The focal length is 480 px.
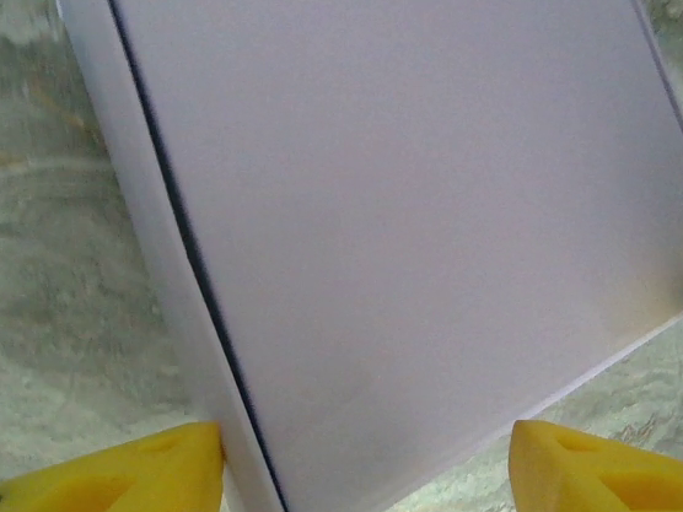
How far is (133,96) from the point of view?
0.091 meters

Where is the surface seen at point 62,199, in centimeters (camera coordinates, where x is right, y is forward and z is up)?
(-7.6, 13.4, 1.5)

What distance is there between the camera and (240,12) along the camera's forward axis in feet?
0.338

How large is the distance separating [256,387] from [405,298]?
3.8 centimetres

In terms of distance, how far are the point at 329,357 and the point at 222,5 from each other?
76mm

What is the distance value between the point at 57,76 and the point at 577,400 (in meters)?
0.266

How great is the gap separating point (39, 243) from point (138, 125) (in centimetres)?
6.3

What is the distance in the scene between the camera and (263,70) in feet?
0.338

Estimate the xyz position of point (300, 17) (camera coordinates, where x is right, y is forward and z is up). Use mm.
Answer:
(-9, 109, 53)

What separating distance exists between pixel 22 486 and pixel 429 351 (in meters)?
0.077

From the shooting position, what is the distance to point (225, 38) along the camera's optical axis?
0.330 feet

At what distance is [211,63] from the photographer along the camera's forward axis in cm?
9.9

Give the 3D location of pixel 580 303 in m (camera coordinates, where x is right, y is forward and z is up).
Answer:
(0.068, 0.134, -0.014)

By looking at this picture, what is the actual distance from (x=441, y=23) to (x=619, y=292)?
0.095 meters

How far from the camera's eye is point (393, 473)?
0.327 ft

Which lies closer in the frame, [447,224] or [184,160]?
[184,160]

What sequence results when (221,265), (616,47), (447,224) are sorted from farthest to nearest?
(616,47) > (447,224) > (221,265)

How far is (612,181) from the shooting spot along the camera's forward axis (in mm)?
150

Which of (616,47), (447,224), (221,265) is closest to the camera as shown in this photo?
(221,265)

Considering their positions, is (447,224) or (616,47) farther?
(616,47)

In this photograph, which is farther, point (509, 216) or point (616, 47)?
point (616, 47)

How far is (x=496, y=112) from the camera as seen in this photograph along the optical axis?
0.131 m

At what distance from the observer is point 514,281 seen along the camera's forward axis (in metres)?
0.124
